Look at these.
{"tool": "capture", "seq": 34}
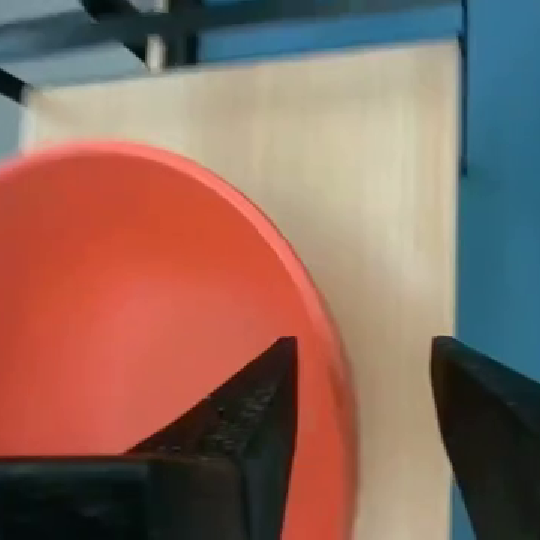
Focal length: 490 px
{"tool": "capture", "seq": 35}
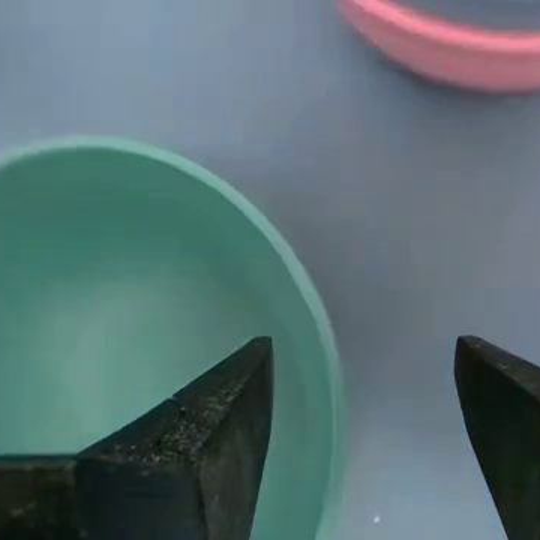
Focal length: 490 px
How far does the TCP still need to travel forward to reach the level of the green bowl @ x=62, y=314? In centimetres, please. 6.3cm.
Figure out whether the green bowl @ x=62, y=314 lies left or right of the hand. Left.
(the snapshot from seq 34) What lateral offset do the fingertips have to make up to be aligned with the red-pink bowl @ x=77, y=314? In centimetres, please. Left: 9.3cm.
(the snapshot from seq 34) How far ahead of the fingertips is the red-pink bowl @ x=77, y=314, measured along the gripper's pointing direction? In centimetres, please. 5.3cm.
